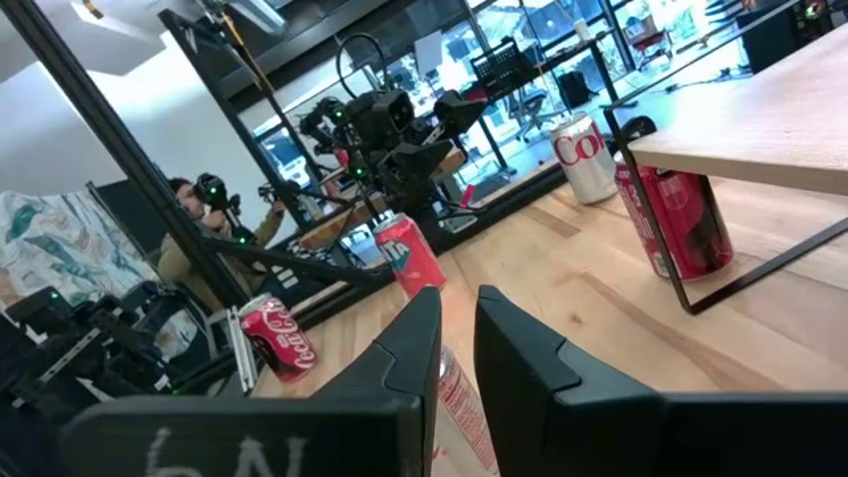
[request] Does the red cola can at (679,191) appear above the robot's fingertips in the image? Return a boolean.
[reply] true
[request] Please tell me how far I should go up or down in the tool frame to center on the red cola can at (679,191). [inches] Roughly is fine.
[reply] down 1 inch
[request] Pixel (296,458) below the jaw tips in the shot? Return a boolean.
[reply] true
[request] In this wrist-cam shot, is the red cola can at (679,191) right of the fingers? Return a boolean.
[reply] true
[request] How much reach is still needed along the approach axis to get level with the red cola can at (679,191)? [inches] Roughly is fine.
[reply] 9 inches
